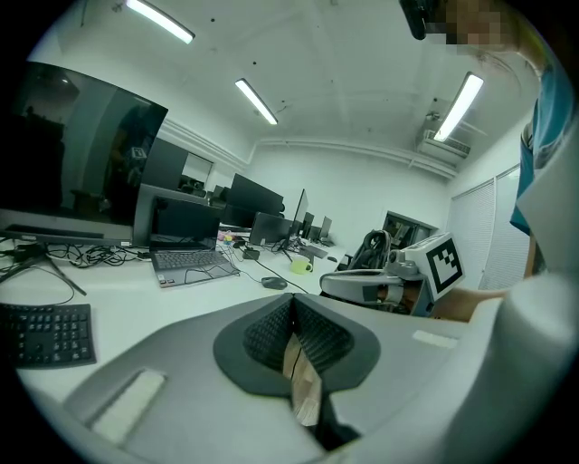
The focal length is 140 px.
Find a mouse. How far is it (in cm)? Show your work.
Location: (274, 283)
Edges: (261, 283), (287, 283)
Size in the image = 287 − 261 = 26 px
Physical size ≈ 10.5 cm
Distance = focal length × physical size ÷ size in the image = 140 × 10.5 ÷ 26 = 56.5 cm
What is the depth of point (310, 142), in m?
2.841
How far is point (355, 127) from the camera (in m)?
2.336
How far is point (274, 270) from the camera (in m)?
0.695
